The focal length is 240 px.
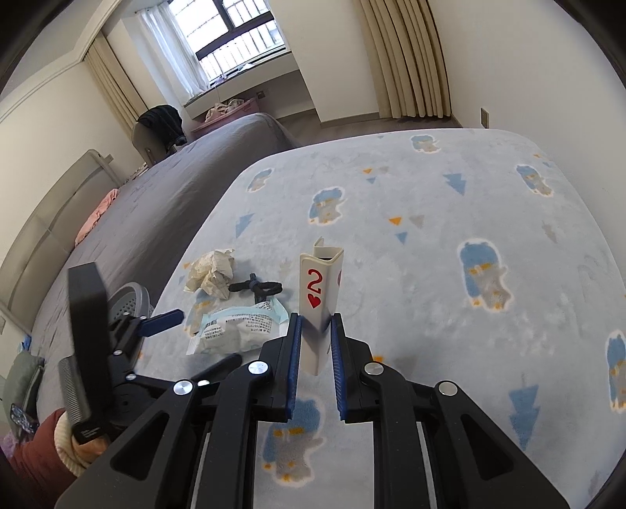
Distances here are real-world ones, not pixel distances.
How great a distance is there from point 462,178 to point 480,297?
0.20m

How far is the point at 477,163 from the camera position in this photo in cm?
29.9

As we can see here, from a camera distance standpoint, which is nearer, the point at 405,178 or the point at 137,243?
the point at 405,178

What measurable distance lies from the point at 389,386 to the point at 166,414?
6.9 cm

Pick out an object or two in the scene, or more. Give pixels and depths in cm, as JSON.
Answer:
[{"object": "card", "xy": [321, 290], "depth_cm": 10.7}]

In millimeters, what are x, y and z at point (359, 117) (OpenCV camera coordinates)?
(360, -1200, 1633)

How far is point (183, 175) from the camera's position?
699 mm

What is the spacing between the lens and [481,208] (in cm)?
24.7

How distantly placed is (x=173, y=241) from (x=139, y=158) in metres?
2.69

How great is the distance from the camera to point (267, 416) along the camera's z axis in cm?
6.4

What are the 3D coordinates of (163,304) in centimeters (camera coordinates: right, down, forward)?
(-25.1, 6.1, 34.0)

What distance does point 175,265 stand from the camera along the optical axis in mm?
623

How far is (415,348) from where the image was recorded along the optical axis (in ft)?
0.61

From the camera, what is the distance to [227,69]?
199.0cm

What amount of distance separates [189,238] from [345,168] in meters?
0.52

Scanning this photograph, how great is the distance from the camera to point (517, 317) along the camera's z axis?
0.521 feet

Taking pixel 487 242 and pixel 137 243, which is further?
pixel 137 243
